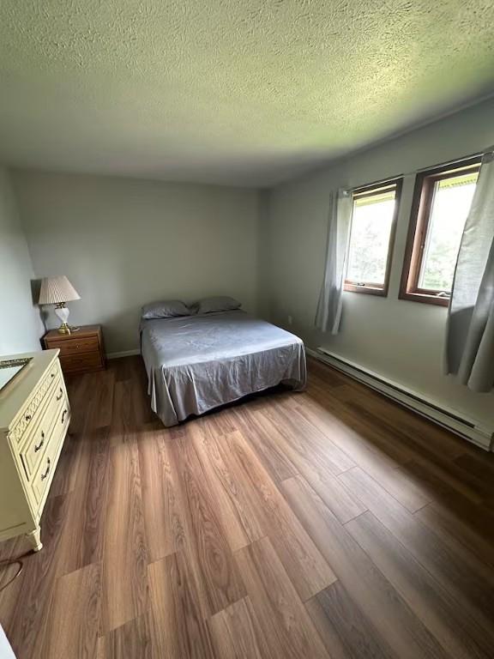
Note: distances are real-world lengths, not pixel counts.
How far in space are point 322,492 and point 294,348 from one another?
4.00ft

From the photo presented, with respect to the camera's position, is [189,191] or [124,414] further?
[189,191]

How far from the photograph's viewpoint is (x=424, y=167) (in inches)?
76.8

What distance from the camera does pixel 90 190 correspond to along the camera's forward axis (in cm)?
300

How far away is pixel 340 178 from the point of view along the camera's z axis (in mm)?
2672

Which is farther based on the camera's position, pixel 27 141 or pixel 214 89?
pixel 27 141

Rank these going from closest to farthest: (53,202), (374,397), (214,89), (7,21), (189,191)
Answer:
(7,21) → (214,89) → (374,397) → (53,202) → (189,191)

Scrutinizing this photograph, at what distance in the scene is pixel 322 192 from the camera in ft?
9.57

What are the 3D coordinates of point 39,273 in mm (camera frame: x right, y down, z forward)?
(-2422, -654, 2988)

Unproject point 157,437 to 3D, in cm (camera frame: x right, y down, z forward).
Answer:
(-70, 84, 200)

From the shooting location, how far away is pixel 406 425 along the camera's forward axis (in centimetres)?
206

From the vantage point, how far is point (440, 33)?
3.58 ft

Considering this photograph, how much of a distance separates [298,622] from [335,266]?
2652 millimetres

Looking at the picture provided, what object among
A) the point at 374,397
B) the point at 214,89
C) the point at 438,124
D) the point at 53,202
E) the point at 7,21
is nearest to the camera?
the point at 7,21

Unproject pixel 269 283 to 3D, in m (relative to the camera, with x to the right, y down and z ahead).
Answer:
(0.37, -0.75, 4.17)

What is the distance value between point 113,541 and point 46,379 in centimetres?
97

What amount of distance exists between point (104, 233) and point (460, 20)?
3.36m

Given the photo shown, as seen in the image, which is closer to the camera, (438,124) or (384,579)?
(384,579)

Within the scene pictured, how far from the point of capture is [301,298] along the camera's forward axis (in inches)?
138

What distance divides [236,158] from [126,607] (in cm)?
317

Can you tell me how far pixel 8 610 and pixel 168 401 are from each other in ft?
3.87

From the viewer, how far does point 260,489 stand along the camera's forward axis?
5.07ft

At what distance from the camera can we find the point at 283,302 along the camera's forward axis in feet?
12.8
